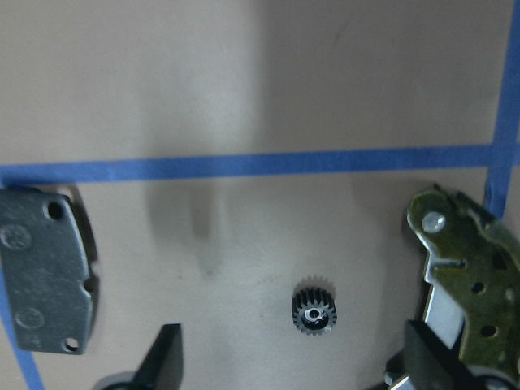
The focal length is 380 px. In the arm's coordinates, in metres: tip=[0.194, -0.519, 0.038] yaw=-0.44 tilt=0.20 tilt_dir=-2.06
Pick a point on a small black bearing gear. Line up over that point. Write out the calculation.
Small black bearing gear: at (314, 316)
Spot straight below the gripper: (287, 294)
Error right in the picture ≈ 0.013 m
Error up in the picture ≈ -0.009 m
Picture right, in the arm's axes = (cos(yaw), sin(yaw)) = (cos(-0.44), sin(-0.44)) = (0.905, -0.426)
Picture up, in the arm's axes = (-sin(yaw), cos(yaw)) = (0.426, 0.905)
Move = error right · picture right + error up · picture up = 0.013 · (0.905, -0.426) + (-0.009) · (0.426, 0.905) = (0.008, -0.014) m
Goal = tip + move = (0.194, -0.519) + (0.008, -0.014) = (0.202, -0.533) m
Distance to move = √(0.008² + (-0.014)²) = 0.016 m
Lined up before moving (within 0.02 m)? 0.016 < 0.02, so yes
